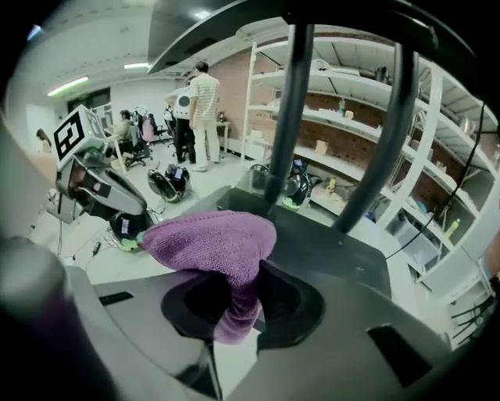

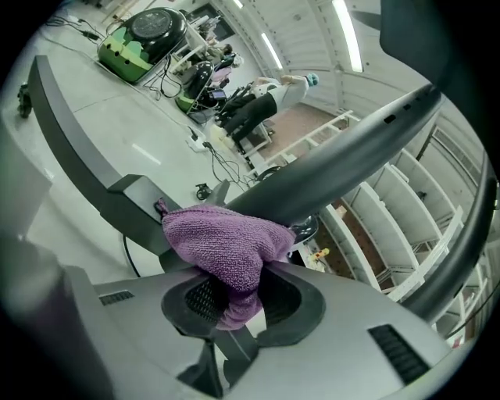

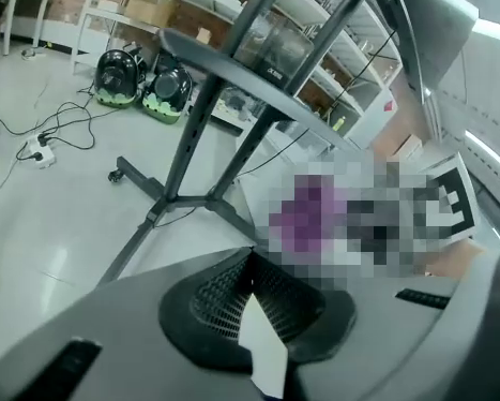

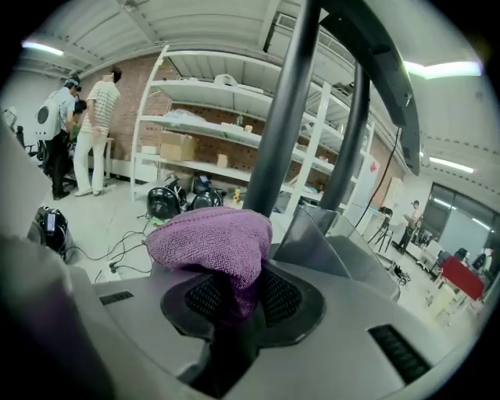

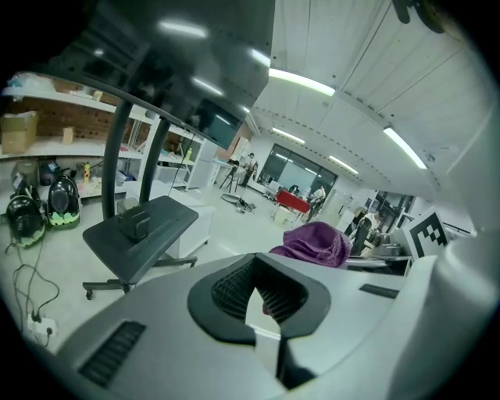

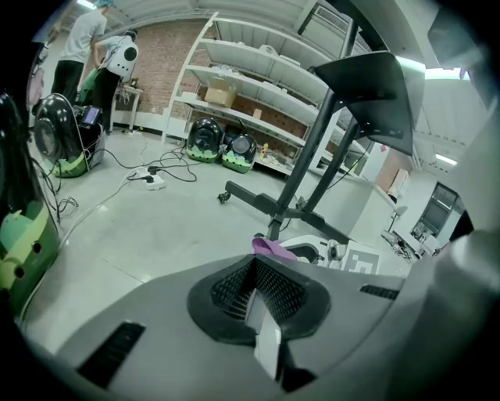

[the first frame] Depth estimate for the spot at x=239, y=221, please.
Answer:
About 0.3 feet.
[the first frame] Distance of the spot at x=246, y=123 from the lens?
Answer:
It's about 5.0 feet away.
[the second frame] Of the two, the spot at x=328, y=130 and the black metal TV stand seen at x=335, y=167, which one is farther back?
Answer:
The spot at x=328, y=130 is further.
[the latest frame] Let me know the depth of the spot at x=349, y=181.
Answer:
That's 2.0 feet.
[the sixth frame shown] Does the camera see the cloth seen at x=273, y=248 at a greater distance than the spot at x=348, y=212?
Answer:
No.
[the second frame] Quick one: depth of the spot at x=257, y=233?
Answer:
It's about 0.3 feet away.
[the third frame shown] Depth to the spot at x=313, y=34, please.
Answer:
I'd say 3.9 feet.
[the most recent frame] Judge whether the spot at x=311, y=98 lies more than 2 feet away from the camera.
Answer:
Yes.
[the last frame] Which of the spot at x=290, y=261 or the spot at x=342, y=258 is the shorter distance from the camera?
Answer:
The nearer one is the spot at x=290, y=261.
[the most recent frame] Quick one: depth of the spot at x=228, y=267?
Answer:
That's 0.3 feet.
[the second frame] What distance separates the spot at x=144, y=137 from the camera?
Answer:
About 0.9 feet from the camera.
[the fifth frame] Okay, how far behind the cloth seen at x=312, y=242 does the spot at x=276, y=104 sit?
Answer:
Around 8.8 feet, I think.
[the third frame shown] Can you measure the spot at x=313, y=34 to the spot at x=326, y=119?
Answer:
About 3.8 feet apart.
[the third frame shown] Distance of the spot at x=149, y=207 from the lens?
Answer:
2.1 feet.
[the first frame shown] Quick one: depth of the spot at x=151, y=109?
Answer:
Depth: 10.2 feet.
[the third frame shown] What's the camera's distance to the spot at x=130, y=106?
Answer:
About 3.1 feet.
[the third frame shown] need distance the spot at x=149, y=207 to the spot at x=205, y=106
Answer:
Around 1.7 feet, point to point.
